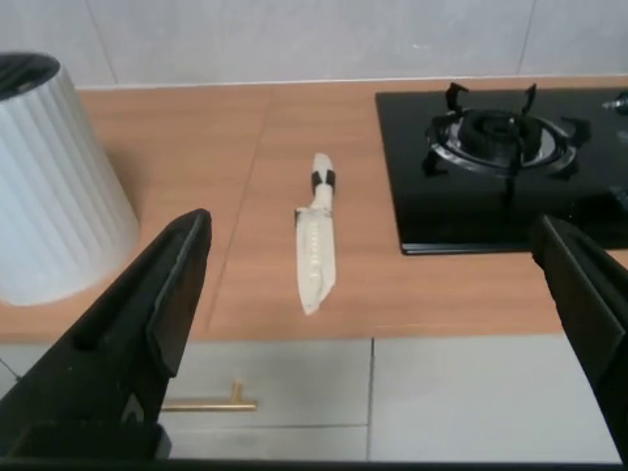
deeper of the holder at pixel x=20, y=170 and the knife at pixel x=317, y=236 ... the knife
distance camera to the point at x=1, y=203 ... 35.4 centimetres
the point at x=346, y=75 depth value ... 81.3 centimetres
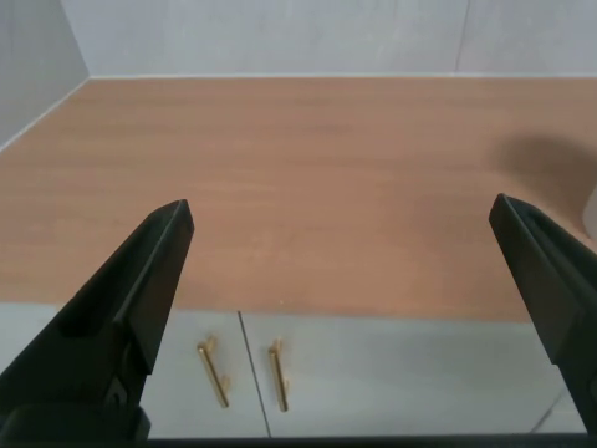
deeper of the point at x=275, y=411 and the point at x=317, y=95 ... the point at x=317, y=95
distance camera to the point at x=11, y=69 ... 69.7 centimetres
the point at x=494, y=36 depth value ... 76.6 centimetres
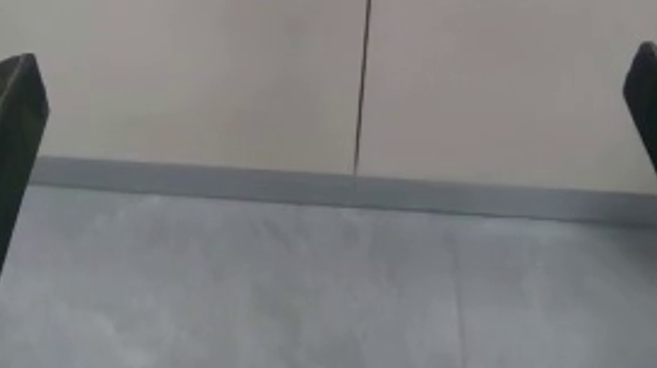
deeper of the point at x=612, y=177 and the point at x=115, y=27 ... the point at x=612, y=177
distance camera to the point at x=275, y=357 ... 87.6 centimetres
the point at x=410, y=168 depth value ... 89.2 centimetres
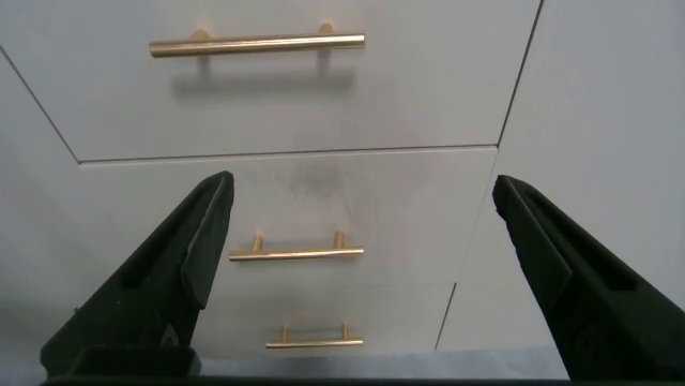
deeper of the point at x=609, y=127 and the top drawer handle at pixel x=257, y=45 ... the point at x=609, y=127
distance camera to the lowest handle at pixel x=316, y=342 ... 54.0 centimetres
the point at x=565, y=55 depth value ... 24.9 centimetres
